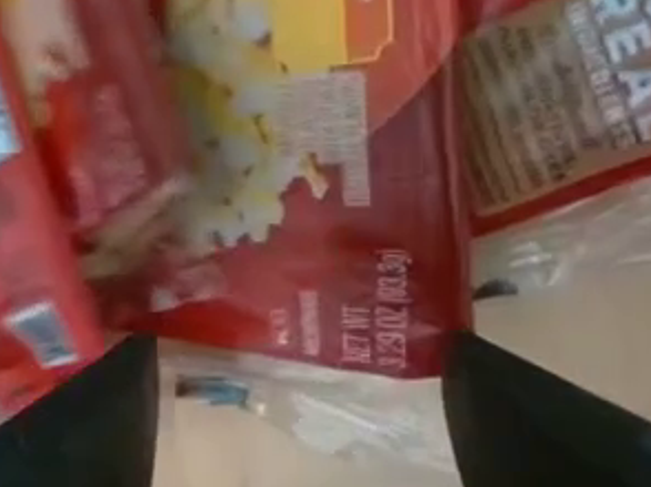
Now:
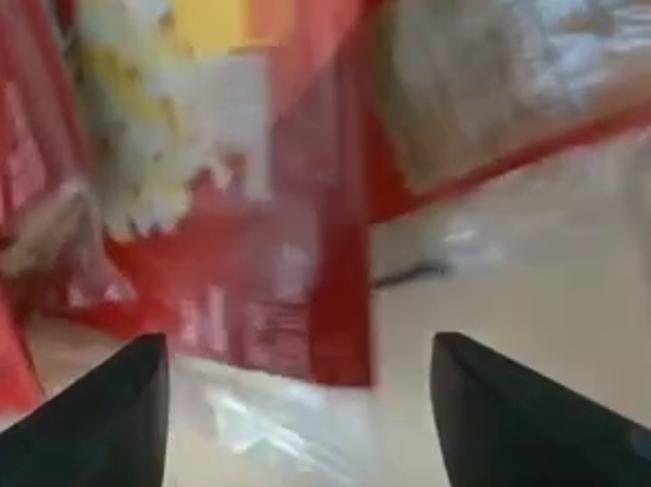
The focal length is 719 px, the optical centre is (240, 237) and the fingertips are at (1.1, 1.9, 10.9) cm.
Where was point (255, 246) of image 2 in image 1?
[351, 254]
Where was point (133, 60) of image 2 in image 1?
[226, 79]
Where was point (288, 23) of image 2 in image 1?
[388, 43]
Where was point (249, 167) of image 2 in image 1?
[345, 178]
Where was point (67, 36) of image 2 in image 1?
[160, 53]
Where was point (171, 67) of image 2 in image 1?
[265, 85]
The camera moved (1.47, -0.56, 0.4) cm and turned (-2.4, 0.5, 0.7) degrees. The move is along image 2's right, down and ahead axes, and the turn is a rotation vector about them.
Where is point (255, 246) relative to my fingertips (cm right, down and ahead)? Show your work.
Same point in image 1: (351, 254)
Lens distortion: small
Without the rotation = (351, 254) rotated by (2.4, -0.5, -0.7) degrees = (345, 223)
Shift in x = 345 - 255 = 90 px
Pixels from centre = 345 - 240 = 105 px
Depth = (focal length · move right - pixels from centre · move ahead) / shift = (719 · 1.47 - 105 · 0.4) / 90 = (1056.93 - 42) / 90 = 1014.93 / 90 = 11.3 cm
Right of the camera = (x - centre x) · depth / focal length = (255 - 240) · 11.3 / 719 = 0.2 cm
Down from the camera = (y - centre y) · depth / focal length = (246 - 237) · 11.3 / 719 = 0.1 cm
Offset = (right, down, depth) - fingertips = (0.2, 0.1, 11.3) - (1.1, 1.9, 10.9) = (-0.9, -1.8, 0.4) cm
Would the fingertips close on that exact spot? maybe
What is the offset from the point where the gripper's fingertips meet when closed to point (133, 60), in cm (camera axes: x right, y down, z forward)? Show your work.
Same point in image 1: (226, 79)
Lens distortion: small
Without the rotation = (226, 79) rotated by (2.4, -0.5, -0.7) degrees = (217, 47)
Shift in x = 217 - 133 = 84 px
Pixels from centre = 217 - 240 = -23 px
Depth = (focal length · move right - pixels from centre · move ahead) / shift = (719 · 1.47 - (-23) · 0.4) / 84 = (1056.93 - (-9.2)) / 84 = 1066.13 / 84 = 12.7 cm
Right of the camera = (x - centre x) · depth / focal length = (133 - 240) · 12.7 / 719 = -1.9 cm
Down from the camera = (y - centre y) · depth / focal length = (60 - 237) · 12.7 / 719 = -3.1 cm
Offset = (right, down, depth) - fingertips = (-1.9, -3.1, 12.7) - (1.1, 1.9, 10.9) = (-3.0, -5.0, 1.8) cm
Would the fingertips close on that exact spot? no
